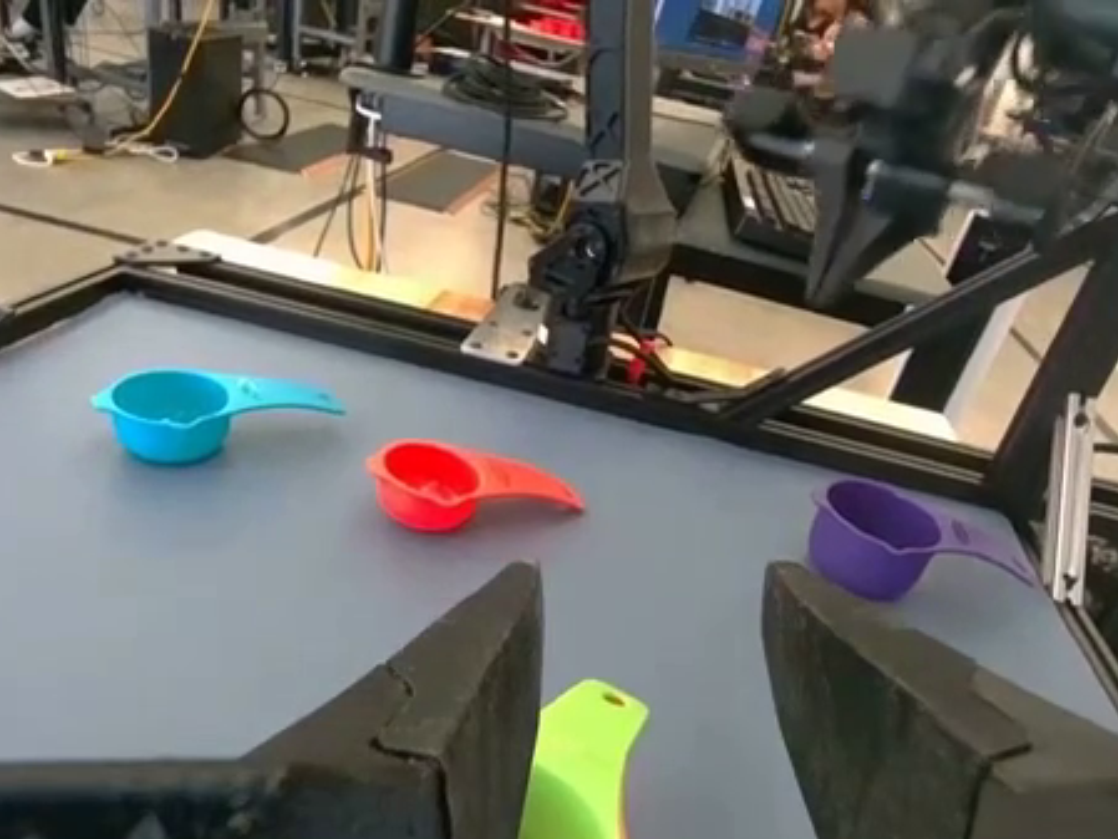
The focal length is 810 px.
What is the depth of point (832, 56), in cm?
40.0
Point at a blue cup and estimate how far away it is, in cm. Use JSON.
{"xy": [173, 409], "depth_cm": 47.1}
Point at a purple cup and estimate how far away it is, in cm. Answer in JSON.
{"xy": [870, 539], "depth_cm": 46.5}
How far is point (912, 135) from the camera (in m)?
0.405
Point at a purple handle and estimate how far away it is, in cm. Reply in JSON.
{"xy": [959, 543], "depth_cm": 47.5}
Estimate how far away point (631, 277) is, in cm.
58.2
